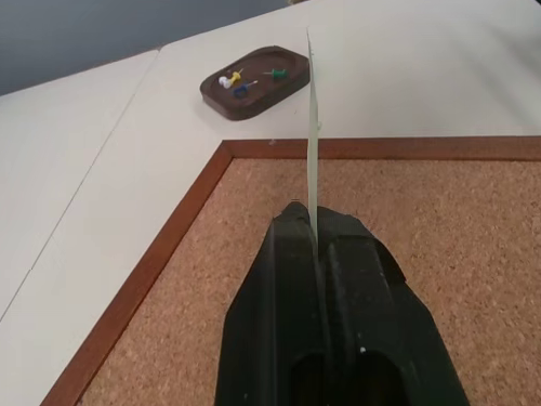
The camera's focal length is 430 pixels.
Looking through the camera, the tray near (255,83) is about 36.6 cm away.
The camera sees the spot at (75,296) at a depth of 26.1 cm.
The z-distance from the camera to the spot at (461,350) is 15.6 cm.
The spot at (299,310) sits 6.2 cm from the camera.
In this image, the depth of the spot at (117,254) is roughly 27.6 cm.
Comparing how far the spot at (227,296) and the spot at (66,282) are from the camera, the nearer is the spot at (227,296).
